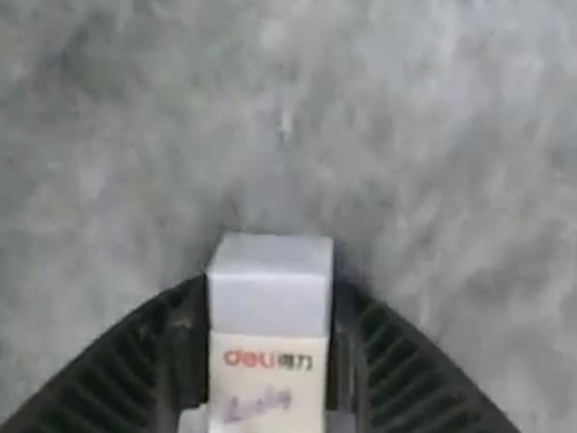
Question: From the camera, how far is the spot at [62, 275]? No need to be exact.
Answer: 5 in

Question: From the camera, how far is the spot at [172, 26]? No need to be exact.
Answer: 4 in

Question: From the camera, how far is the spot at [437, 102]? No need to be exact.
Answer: 4 in

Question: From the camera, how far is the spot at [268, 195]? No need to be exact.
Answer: 4 in

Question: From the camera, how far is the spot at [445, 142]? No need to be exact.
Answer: 4 in

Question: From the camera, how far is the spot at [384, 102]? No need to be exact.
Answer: 4 in

